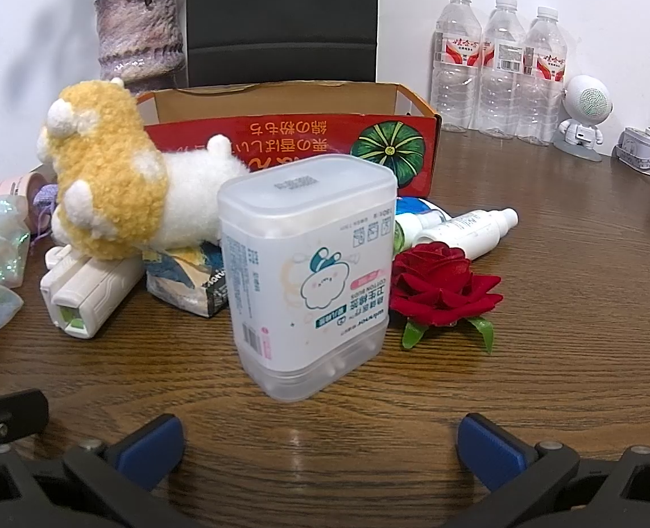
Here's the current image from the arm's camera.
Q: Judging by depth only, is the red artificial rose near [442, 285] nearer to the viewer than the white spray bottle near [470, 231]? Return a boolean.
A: true
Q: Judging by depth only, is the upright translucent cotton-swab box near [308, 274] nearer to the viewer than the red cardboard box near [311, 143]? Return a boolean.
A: true
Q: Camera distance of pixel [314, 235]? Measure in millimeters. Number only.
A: 135
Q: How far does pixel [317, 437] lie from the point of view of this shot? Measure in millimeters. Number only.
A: 149
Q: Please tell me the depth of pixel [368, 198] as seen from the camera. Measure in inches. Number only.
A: 5.7
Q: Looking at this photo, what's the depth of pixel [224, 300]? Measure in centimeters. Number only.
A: 21.7
